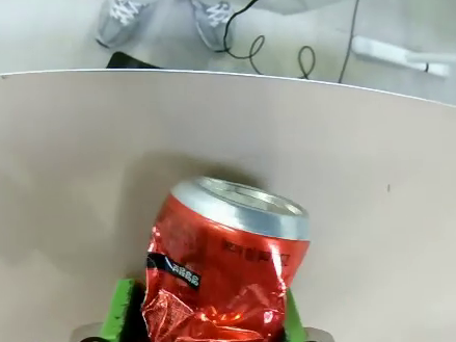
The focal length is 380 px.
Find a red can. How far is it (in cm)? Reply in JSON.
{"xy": [229, 245], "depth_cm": 10.5}
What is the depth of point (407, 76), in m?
0.986
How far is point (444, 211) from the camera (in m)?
0.178
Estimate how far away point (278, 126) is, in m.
0.144
